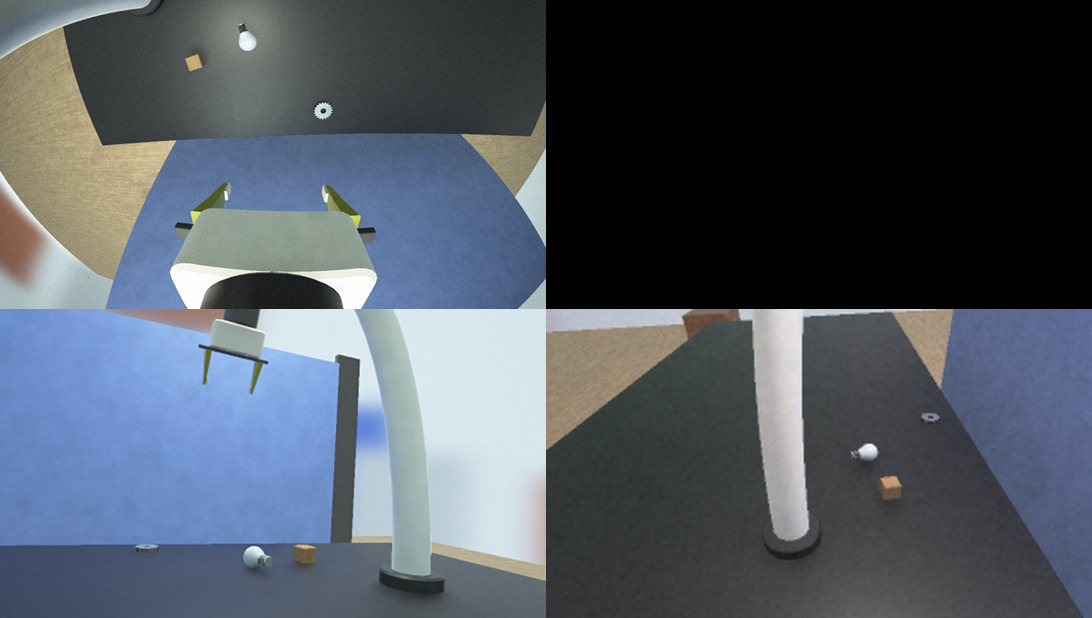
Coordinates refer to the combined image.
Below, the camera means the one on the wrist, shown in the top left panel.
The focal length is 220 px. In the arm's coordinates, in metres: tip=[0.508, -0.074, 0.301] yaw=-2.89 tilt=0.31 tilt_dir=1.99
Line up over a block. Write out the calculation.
Block: at (195, 61)
Where the gripper would land: (271, 77)
Gap right in the picture ≈ -0.144 m
Gap up in the picture ≈ 0.048 m
Picture right, in the arm's axes = (cos(yaw), sin(yaw)) = (cos(-2.89), sin(-2.89)) = (-0.969, -0.249)
Picture up, in the arm's axes = (-sin(yaw), cos(yaw)) = (0.249, -0.969)
Move = gap right × picture right + gap up × picture up = -0.144 × (-0.969, -0.249) + 0.048 × (0.249, -0.969) = (0.151, -0.011) m
New position = tip + move = (0.508, -0.074) + (0.151, -0.011) = (0.659, -0.085) m
Distance to move = √(0.151² + (-0.011)²) = 0.151 m
Lined up already (within 0.02 m)? 0.151 ≥ 0.02, so no
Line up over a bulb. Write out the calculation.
Bulb: at (246, 39)
Where the gripper would land: (271, 77)
Gap right in the picture ≈ -0.045 m
Gap up in the picture ≈ 0.085 m
Picture right, in the arm's axes = (cos(yaw), sin(yaw)) = (cos(-2.89), sin(-2.89)) = (-0.969, -0.249)
Picture up, in the arm's axes = (-sin(yaw), cos(yaw)) = (0.249, -0.969)
Move = gap right × picture right + gap up × picture up = -0.045 × (-0.969, -0.249) + 0.085 × (0.249, -0.969) = (0.065, -0.071) m
New position = tip + move = (0.508, -0.074) + (0.065, -0.071) = (0.573, -0.145) m
Distance to move = √(0.065² + (-0.071)²) = 0.096 m
Lined up already (within 0.02 m)? 0.096 ≥ 0.02, so no
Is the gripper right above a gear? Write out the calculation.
Gear: at (321, 106)
Where the gripper would land: (271, 77)
Gap right in the picture ≈ 0.109 m
Gap up in the picture ≈ -0.061 m
Picture right, in the arm's axes = (cos(yaw), sin(yaw)) = (cos(-2.89), sin(-2.89)) = (-0.969, -0.249)
Picture up, in the arm's axes = (-sin(yaw), cos(yaw)) = (0.249, -0.969)
Move = gap right × picture right + gap up × picture up = 0.109 × (-0.969, -0.249) + (-0.061) × (0.249, -0.969) = (-0.121, 0.032) m
New position = tip + move = (0.508, -0.074) + (-0.121, 0.032) = (0.387, -0.042) m
Distance to move = √((-0.121)² + 0.032²) = 0.125 m
Lined up (within 0.02 m)? 0.125 ≥ 0.02, so no
